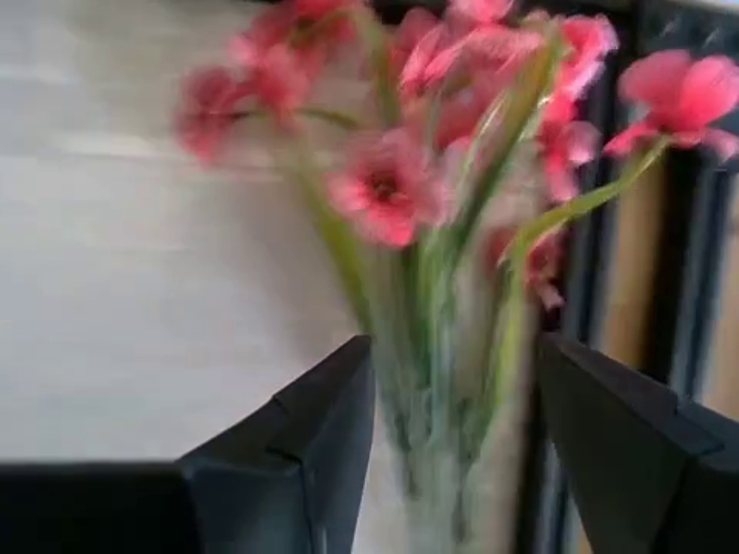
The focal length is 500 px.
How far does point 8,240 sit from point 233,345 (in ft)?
0.283

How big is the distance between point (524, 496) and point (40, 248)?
218mm

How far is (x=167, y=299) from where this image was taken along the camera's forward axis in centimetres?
19.4

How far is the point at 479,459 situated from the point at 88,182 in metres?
0.188

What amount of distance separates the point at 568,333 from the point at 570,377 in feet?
0.394

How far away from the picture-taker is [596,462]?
0.078 meters

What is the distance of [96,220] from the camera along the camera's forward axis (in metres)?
0.188

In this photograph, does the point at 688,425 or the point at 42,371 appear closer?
the point at 688,425

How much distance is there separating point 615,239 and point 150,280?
0.184m

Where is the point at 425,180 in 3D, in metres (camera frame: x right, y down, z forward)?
(0.017, -0.028, 0.146)

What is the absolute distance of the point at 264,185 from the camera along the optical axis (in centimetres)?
19.3

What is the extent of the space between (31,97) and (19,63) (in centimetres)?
1.1

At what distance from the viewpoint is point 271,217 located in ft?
0.638

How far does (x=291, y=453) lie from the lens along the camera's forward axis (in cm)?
5.8

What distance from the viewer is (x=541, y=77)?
0.163 m

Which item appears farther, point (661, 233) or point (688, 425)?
point (661, 233)

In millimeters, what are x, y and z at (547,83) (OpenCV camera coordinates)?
(60, -65, 164)

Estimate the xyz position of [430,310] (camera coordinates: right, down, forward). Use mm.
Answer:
(23, 12, 185)

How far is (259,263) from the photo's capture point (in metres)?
0.196

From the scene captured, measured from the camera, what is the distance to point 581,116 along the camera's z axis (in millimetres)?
184

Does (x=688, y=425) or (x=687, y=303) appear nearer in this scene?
(x=688, y=425)
